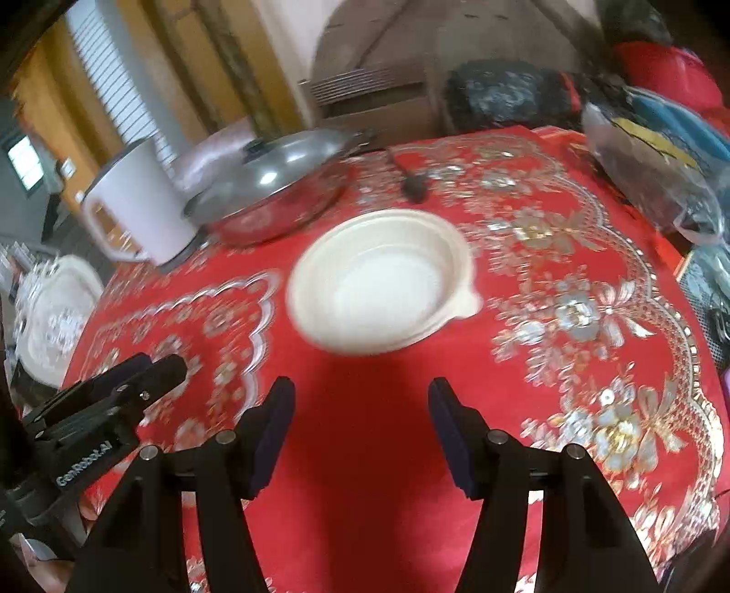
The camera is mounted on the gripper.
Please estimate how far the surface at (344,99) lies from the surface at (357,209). 0.549m.
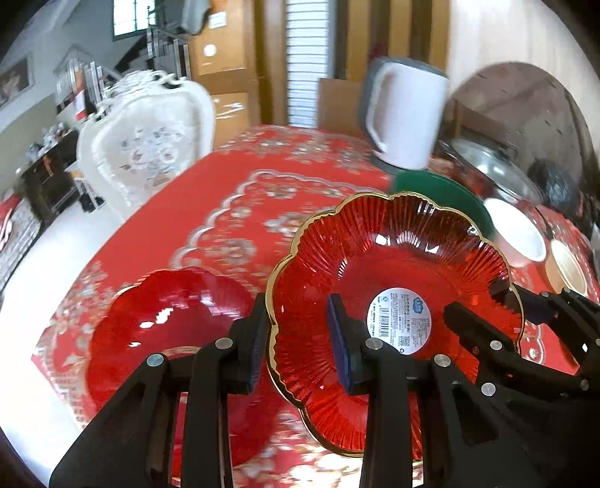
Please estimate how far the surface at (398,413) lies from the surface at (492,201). 0.428m.
